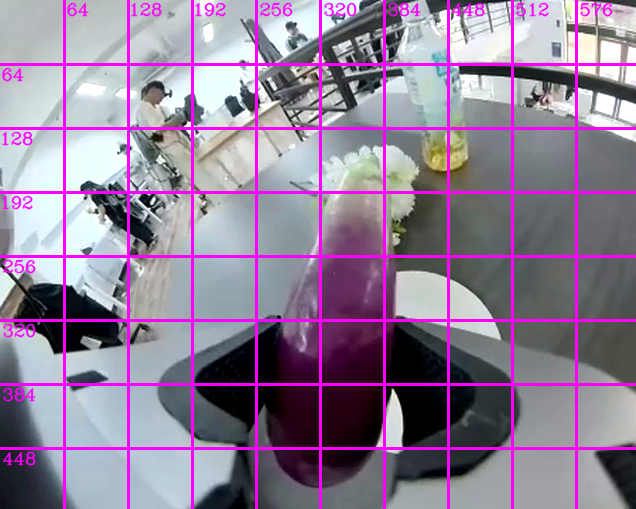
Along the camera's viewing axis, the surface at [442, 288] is 6.8 in out.
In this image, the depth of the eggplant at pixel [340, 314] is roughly 3.2 in.
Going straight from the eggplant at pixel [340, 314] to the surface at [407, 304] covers 5.1 in.
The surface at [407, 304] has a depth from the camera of 7.3 in.
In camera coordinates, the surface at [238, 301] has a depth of 12.4 in.
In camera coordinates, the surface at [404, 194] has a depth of 9.0 in.
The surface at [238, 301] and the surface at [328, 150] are 14.5 in apart.
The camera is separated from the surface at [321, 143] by 19.5 in.
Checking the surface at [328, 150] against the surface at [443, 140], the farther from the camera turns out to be the surface at [328, 150].
